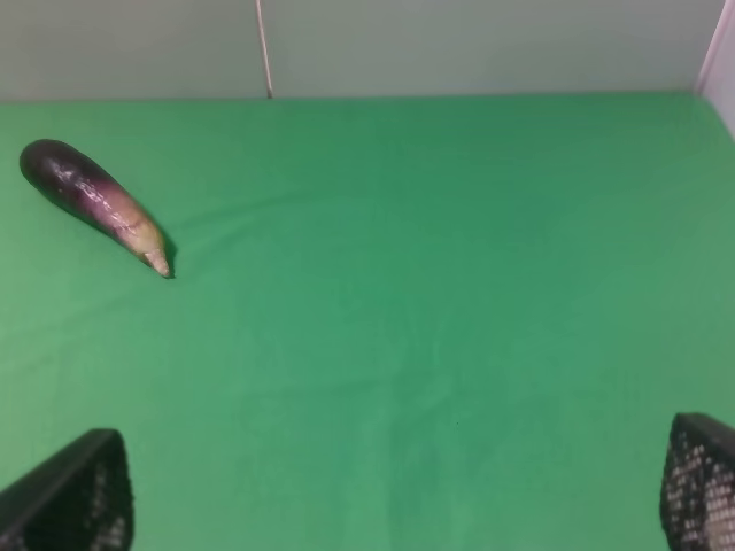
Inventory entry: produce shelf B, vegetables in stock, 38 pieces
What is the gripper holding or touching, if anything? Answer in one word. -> Nothing
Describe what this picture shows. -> A dark purple eggplant with a paler end lies on a green surface in front of a light grey wall, with two dark, speckled gripper fingers at the bottom corners.
What's the distance to point 95,231 from the camera position? -> 0.549 meters from the camera.
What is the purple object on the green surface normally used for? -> It is normally cooked and eaten as food.
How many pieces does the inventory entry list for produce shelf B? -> The entry lists 38 pieces.
i need the depth for point 642,41 -> It's roughly 0.659 meters from the lens.
Please report the distance between the lens and the eggplant at 95,214. -> Roughly 0.521 meters from the viewpoint.
Between point 371,397 and point 729,222, how much farther out is the latter? -> Looks like 0.111 meters.
